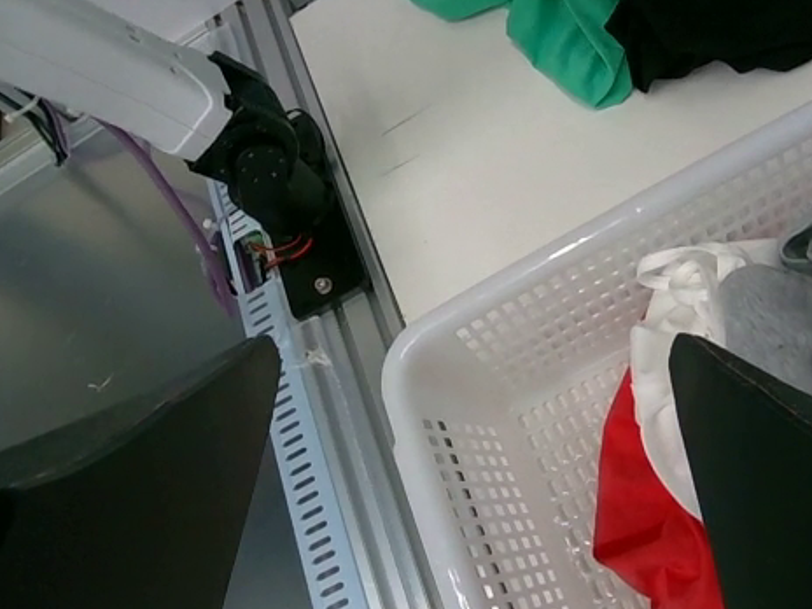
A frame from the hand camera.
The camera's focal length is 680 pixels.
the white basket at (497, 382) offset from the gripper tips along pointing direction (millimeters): 144
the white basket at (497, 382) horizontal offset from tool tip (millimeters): right 14
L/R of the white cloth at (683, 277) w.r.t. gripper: right
